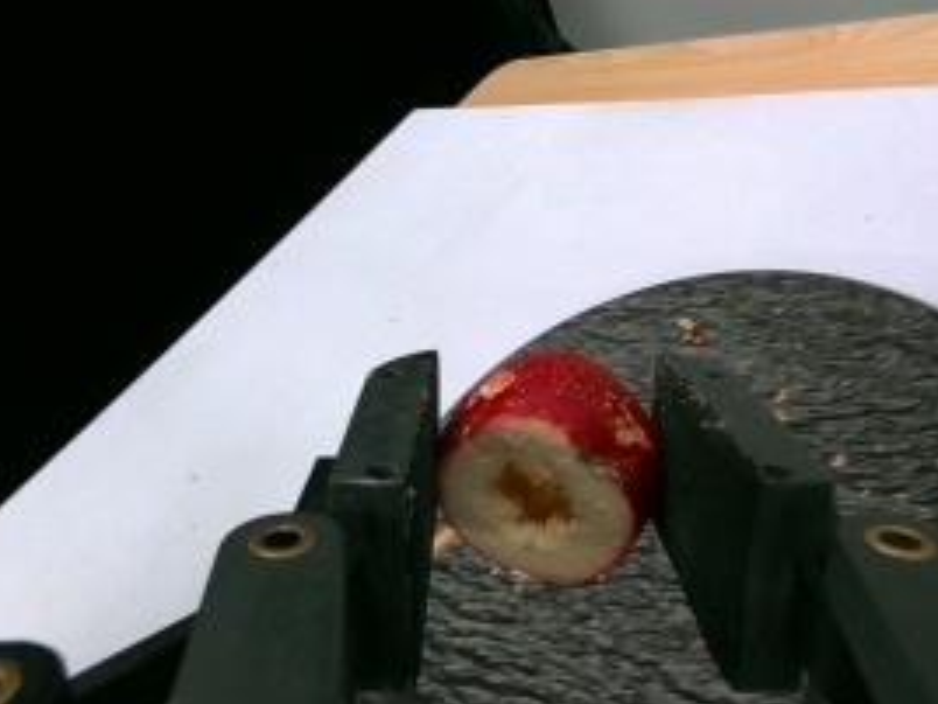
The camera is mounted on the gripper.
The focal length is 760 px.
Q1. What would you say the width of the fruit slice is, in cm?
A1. ~2.6cm

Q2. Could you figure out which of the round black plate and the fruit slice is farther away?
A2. the round black plate

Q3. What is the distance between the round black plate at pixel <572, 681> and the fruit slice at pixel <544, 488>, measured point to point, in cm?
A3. ~14.4cm

